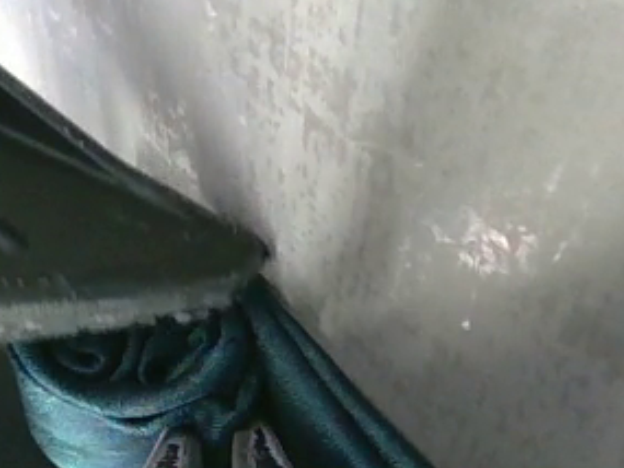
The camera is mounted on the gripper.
Query: The spot at (x=357, y=219) from the spot at (x=248, y=44), distance?
a: 5cm
b: 3cm
Result: b
Query: For my depth test, please say which of the spot at (x=147, y=95) and the spot at (x=248, y=44) is the farther object.
a: the spot at (x=248, y=44)
b: the spot at (x=147, y=95)
Result: b
Query: In terms of distance from the camera, does the spot at (x=410, y=394) exceed the spot at (x=546, y=412)?
a: No
b: Yes
Result: b
Query: distance from camera to the spot at (x=364, y=110)?
a: 10cm
b: 6cm
Result: a
Query: Estimate the camera's range to the spot at (x=357, y=219).
a: 36cm
b: 20cm
c: 11cm
d: 6cm
Result: c
